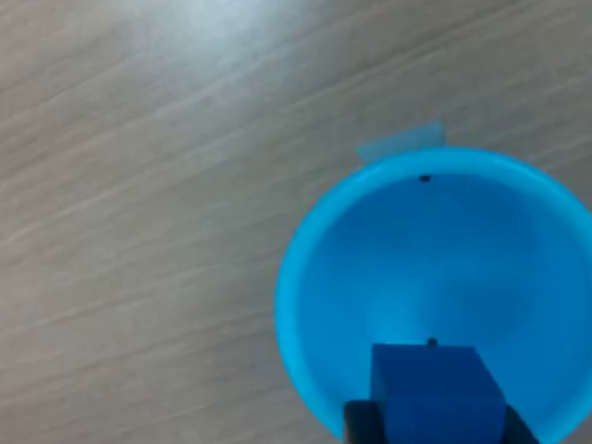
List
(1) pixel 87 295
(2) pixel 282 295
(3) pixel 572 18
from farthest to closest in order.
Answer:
(1) pixel 87 295, (3) pixel 572 18, (2) pixel 282 295

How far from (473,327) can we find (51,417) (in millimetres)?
191

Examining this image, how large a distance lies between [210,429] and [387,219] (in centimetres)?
12.3

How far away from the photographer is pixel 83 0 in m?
0.264

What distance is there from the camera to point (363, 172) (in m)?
0.191

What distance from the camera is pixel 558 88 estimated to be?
0.810 ft

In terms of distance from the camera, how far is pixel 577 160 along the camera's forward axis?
0.251 meters

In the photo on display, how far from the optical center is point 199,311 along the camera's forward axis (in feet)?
0.934

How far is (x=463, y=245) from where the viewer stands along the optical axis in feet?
0.847

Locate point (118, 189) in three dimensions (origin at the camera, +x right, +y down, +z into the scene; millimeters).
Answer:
(-74, -14, 278)

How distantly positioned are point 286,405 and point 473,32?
0.170 m

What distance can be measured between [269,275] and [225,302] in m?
0.023

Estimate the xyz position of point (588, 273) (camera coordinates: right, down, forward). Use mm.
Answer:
(82, 14, 188)

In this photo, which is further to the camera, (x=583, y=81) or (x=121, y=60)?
(x=121, y=60)

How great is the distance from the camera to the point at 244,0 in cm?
25.6

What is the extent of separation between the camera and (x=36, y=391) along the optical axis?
0.994 ft

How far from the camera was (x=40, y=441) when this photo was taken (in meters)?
0.308

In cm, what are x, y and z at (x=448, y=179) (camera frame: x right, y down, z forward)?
(5.7, -1.6, 25.0)

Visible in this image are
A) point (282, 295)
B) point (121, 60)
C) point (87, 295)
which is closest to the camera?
point (282, 295)

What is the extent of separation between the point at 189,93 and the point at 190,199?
1.69 inches

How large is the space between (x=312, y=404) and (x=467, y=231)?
9.5cm

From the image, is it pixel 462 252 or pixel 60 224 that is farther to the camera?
pixel 60 224
